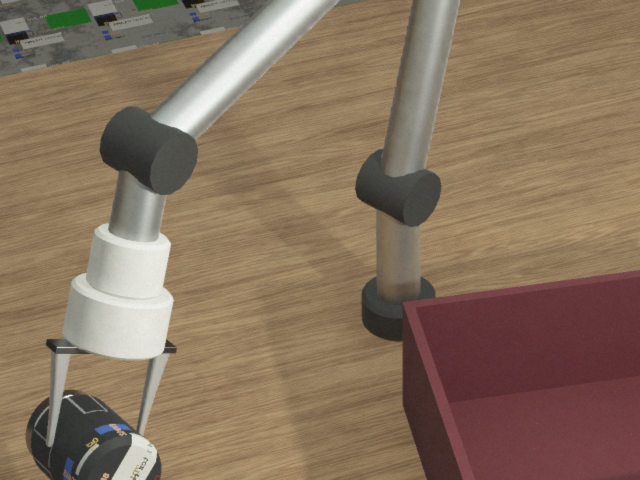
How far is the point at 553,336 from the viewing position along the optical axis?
6.624 feet

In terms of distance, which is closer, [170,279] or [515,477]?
[515,477]

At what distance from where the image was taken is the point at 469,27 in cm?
254.6

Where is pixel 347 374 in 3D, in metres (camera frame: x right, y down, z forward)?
(0.025, 0.124, 2.083)

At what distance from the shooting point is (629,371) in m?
2.062

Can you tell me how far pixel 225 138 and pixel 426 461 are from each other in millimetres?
554

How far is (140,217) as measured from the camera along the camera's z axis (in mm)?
1788

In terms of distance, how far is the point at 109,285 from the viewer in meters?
1.794

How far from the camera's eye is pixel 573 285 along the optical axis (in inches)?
78.25

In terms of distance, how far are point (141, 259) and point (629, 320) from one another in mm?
483

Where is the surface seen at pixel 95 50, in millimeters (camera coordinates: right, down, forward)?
(-396, -334, 3999)

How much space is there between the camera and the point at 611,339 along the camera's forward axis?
2034mm

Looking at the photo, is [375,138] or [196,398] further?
[375,138]

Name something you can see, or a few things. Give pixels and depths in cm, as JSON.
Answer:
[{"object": "jar", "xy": [90, 443], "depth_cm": 180.9}]

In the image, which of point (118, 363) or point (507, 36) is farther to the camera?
point (507, 36)

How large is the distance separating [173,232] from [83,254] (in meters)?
0.093

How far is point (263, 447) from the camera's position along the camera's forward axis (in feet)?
6.587

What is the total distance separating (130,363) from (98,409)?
0.248 m
